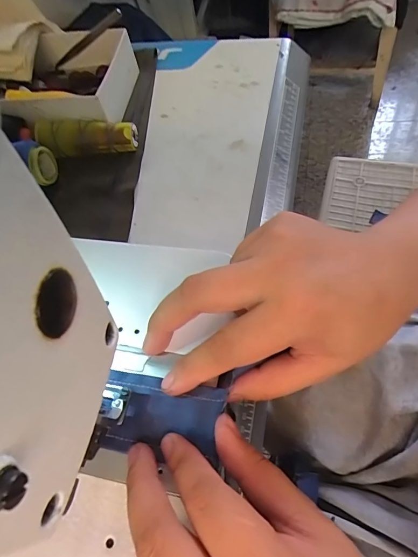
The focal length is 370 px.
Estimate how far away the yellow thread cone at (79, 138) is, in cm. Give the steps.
Opposite edges: (34, 138), (137, 138)
True size ≈ 11.8 cm
Size in the image = 137 - 34 = 103 px
Depth = focal length · true size / size in the image = 370 · 11.8 / 103 = 42.4 cm
